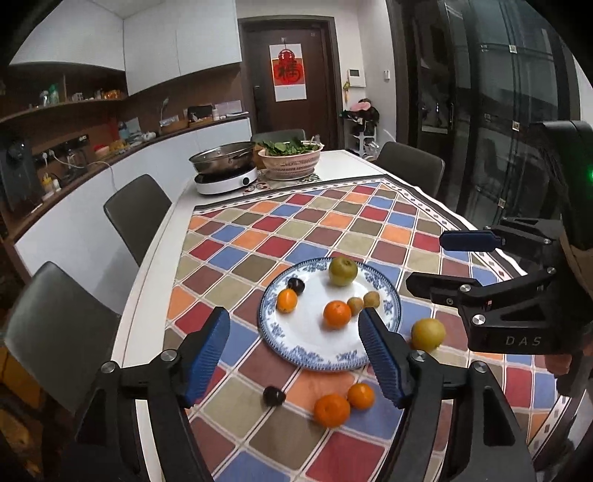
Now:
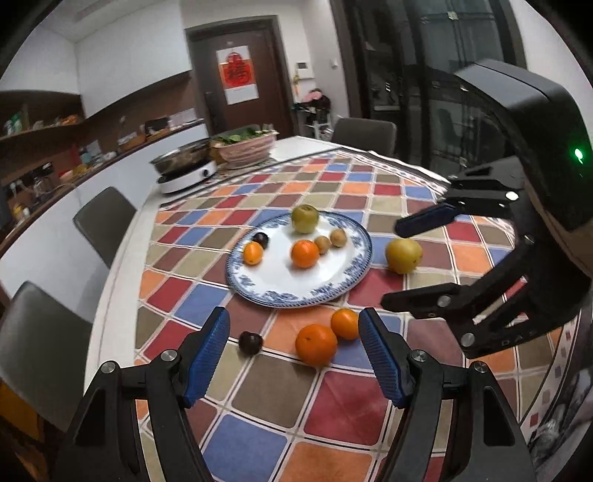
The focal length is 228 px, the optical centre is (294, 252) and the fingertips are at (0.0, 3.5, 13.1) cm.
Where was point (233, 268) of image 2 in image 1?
[266, 313]
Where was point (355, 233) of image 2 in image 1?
[388, 296]
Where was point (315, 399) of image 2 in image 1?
[321, 452]
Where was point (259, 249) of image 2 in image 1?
[294, 297]
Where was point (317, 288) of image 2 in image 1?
[343, 353]
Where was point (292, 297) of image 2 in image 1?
[318, 359]
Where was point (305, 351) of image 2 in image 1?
[320, 409]
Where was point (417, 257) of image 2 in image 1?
[439, 342]
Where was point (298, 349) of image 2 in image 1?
[315, 407]
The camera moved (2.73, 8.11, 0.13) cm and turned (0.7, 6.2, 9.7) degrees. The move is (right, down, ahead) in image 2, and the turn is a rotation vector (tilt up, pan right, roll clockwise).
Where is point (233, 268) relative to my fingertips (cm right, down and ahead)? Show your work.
Match in image 1: (266, 313)
Lens distortion: small
Corrected for the turn = (266, 313) rotated by (-0.7, -6.2, -9.7) degrees = (252, 323)
Disparity in y = 323 - 268 = 55 px
Pixels from centre = 323 - 252 = 71 px
Depth = (focal length · move down - pixels from centre · move ahead) / disparity = (228 · 8.11 - 71 · 0.13) / 55 = (1849.08 - 9.23) / 55 = 1839.85 / 55 = 33.5 cm
Right of the camera ≈ -9.1 cm
Down from the camera ≈ 2.5 cm
Offset = (right, down, depth) - fingertips = (-9.1, 2.5, 33.5) - (0.0, 3.5, 13.1) = (-9.1, -1.0, 20.4) cm
Between the fingers? no
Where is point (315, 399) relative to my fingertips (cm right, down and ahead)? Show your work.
Match in image 1: (321, 452)
Lens distortion: too large to triangulate
Estimated depth ≈ 17.7 cm
Right of the camera ≈ 2.0 cm
Down from the camera ≈ 13.5 cm
Offset = (right, down, depth) - fingertips = (2.0, 13.5, 17.7) - (0.0, 3.5, 13.1) = (2.0, 10.0, 4.6) cm
Between the fingers? no
